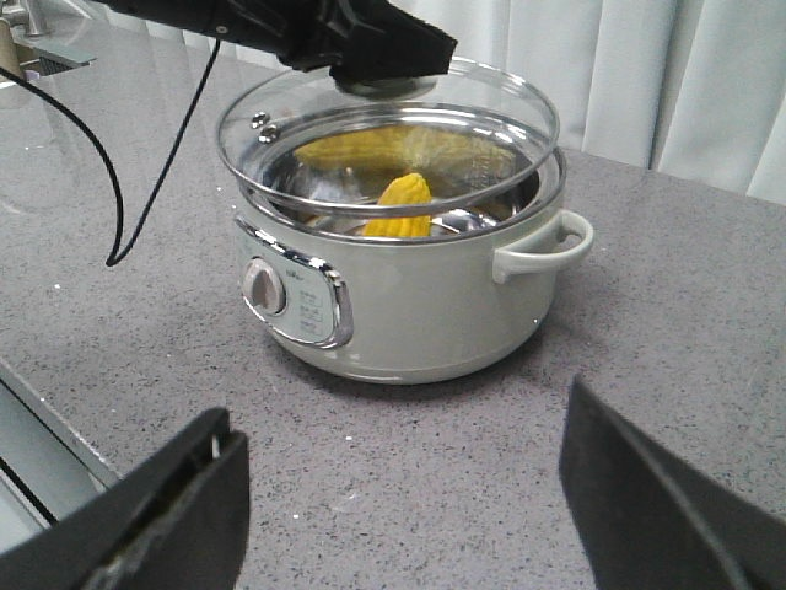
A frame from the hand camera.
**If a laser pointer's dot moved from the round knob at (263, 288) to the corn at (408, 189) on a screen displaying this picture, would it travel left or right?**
right

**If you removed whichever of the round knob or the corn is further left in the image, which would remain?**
the corn

